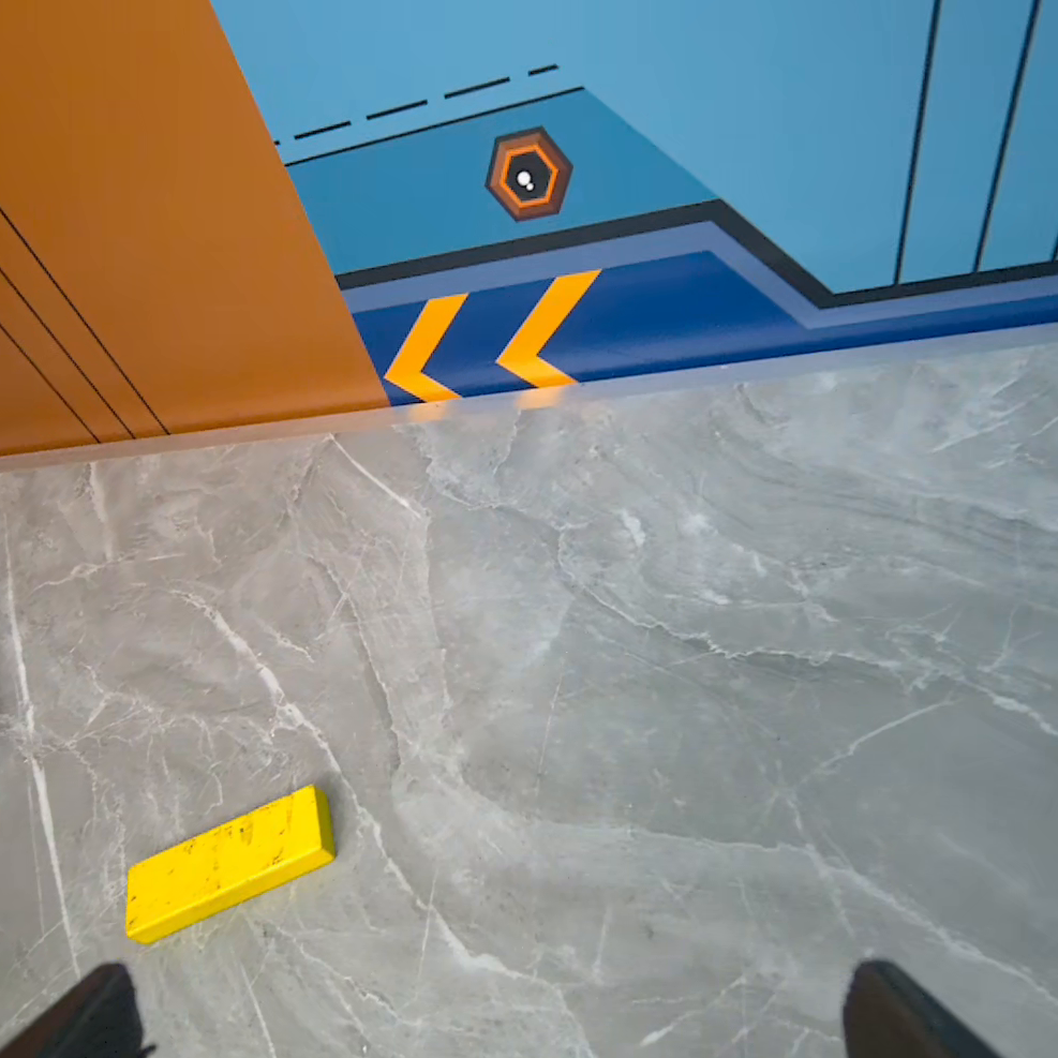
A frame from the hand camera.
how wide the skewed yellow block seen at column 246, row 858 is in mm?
Maybe 33mm.
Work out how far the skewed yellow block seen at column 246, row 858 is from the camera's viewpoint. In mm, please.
The camera is 306mm from the skewed yellow block seen at column 246, row 858.
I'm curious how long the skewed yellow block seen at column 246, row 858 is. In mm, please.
It's 94mm long.
